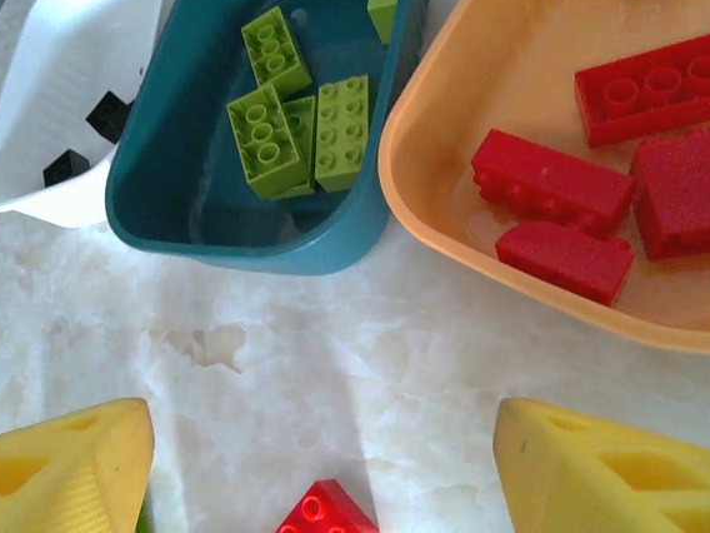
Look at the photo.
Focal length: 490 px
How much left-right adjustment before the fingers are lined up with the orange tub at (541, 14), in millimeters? Maybe 121 mm to the right.
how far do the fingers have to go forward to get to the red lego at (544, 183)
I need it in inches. Estimated 5.0 in.
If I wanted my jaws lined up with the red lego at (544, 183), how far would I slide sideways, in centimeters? 9.4 cm to the right to line up with the red lego at (544, 183).
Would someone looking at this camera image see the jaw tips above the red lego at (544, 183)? No.
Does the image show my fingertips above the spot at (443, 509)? Yes.
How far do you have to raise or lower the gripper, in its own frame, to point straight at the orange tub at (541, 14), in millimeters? In the gripper's own frame, the vertical correction needed to align with the orange tub at (541, 14) is 67 mm up.
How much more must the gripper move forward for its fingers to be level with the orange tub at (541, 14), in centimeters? The orange tub at (541, 14): 22.4 cm.
